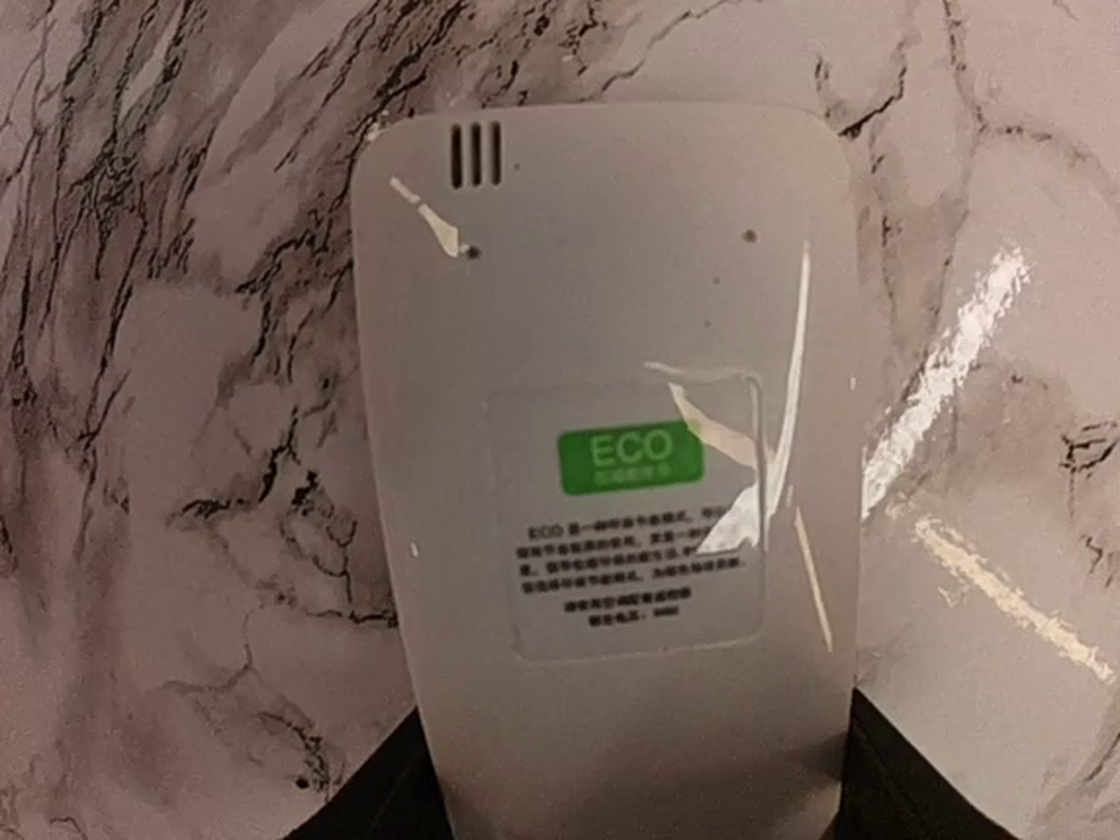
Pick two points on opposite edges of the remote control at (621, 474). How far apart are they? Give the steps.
True size ≈ 5.3 cm
Edge pixels: (377, 482), (859, 467)
Size in the image = √((859 − 377)² + (482 − 467)²) = 482 px
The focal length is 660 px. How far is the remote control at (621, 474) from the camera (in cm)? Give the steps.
Depth = focal length × true size / size in the image = 660 × 5.3 / 482 = 7.3 cm
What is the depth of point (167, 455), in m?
0.09
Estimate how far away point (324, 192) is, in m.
0.09
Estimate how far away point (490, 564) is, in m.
0.07
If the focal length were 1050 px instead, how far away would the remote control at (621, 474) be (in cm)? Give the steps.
Depth = focal length × true size / size in the image = 1050 × 5.3 / 482 = 11.5 cm
